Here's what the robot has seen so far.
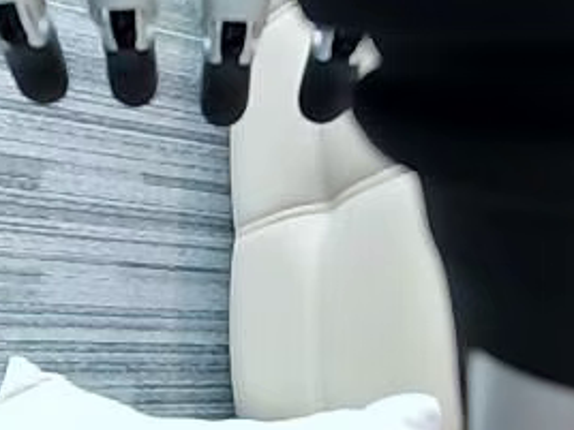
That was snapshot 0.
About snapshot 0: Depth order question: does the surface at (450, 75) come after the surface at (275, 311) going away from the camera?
no
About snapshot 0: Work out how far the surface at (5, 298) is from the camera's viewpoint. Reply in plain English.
The camera depth at the surface at (5, 298) is 56.0 cm.
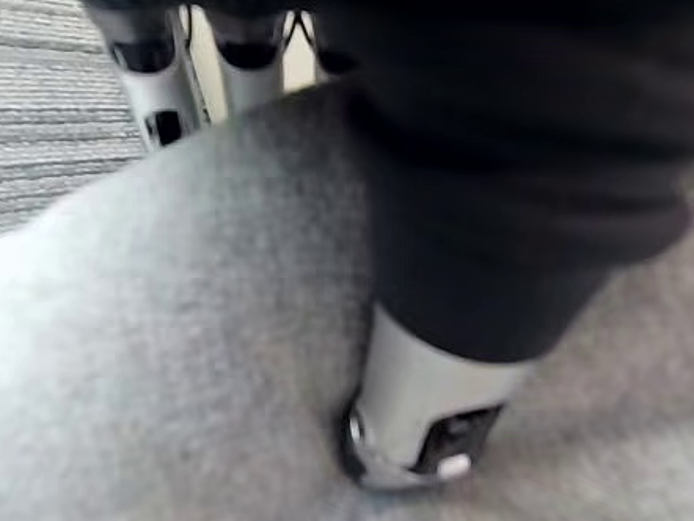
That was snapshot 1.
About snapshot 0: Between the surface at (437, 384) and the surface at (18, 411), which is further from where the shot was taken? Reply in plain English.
Given the surface at (18, 411) and the surface at (437, 384), the farther one from the lens is the surface at (18, 411).
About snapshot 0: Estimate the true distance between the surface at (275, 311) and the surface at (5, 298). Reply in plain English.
From the surface at (275, 311) to the surface at (5, 298) it is 24.6 cm.
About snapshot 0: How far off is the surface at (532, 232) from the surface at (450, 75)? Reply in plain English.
Straight-line distance, the surface at (450, 75) to the surface at (532, 232): 1.5 cm.
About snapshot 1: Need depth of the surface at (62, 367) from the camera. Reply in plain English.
Along the camera's viewing axis, the surface at (62, 367) is 7.3 cm out.
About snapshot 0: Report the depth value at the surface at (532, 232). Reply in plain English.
The surface at (532, 232) is at a depth of 6.0 cm.
